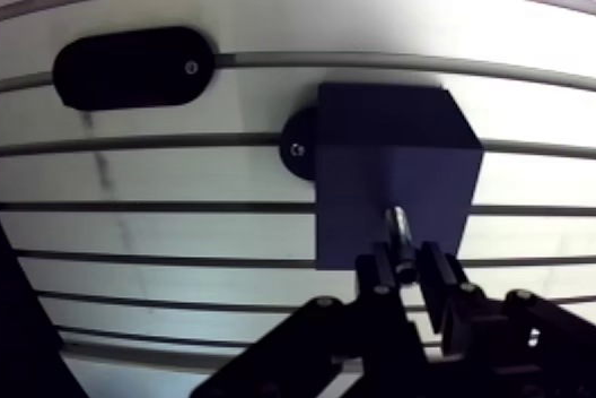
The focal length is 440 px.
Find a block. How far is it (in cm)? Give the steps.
Pixel: (394, 170)
Opposite edges: (315, 175), (476, 181)
Size in the image = sqrt((476 - 315)^2 + (181 - 175)^2) = 161 px
Real size: about 7.4 cm
Distance from the camera = focal length * real size / size in the image = 440 * 7.4 / 161 = 20.2 cm
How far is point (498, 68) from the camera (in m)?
0.235
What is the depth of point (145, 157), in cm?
26.2
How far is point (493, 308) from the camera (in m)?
0.126
